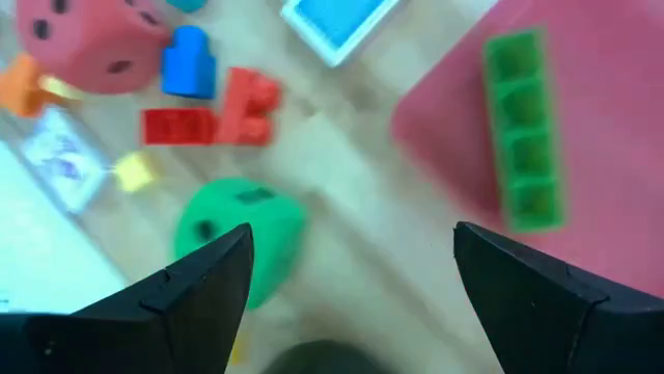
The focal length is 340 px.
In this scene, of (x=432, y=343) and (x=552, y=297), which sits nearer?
(x=552, y=297)

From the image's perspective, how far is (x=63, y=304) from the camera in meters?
0.304

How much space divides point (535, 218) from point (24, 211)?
0.465 m

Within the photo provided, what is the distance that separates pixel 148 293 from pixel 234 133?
0.228 m

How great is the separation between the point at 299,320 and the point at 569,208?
9.47 inches

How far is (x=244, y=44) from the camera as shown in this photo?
0.984 feet

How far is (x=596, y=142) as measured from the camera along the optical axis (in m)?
0.236

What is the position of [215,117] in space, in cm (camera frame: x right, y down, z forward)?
(-10.3, -6.0, 30.2)

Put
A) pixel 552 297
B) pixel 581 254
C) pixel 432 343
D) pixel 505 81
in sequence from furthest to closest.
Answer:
1. pixel 432 343
2. pixel 581 254
3. pixel 505 81
4. pixel 552 297

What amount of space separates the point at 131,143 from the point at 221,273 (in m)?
0.327

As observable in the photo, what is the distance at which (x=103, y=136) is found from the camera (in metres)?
0.354

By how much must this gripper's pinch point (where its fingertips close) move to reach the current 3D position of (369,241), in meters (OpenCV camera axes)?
(0.023, 0.029, 0.179)

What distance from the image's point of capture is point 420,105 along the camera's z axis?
0.870ft

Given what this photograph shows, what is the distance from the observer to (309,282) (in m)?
0.307

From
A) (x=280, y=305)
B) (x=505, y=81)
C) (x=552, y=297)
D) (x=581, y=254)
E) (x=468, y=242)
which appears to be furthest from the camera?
(x=280, y=305)

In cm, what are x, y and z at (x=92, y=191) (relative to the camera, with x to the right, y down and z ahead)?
(-24.5, 0.6, 34.5)

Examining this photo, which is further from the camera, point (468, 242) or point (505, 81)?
point (505, 81)

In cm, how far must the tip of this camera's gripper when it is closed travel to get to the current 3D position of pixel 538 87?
17.0

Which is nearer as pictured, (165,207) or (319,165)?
(319,165)

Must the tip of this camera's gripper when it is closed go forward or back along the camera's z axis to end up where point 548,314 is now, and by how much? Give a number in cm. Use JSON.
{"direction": "back", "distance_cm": 4.1}

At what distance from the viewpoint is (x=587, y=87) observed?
234 millimetres

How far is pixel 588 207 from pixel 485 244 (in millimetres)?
211

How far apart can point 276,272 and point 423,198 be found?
13.0cm

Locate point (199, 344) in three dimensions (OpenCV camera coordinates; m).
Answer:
(-0.027, 0.033, 0.070)

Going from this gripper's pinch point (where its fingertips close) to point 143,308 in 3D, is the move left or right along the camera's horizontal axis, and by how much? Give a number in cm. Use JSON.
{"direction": "left", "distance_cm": 4.3}

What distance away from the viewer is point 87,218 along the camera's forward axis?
371 mm

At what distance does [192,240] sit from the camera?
0.239 metres
